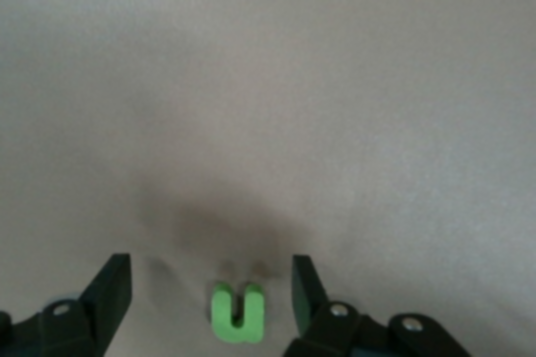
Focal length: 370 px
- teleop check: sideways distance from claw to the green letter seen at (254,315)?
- About 0.7 inches right, I think.
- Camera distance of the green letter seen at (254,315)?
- Estimated at 6.1 inches.
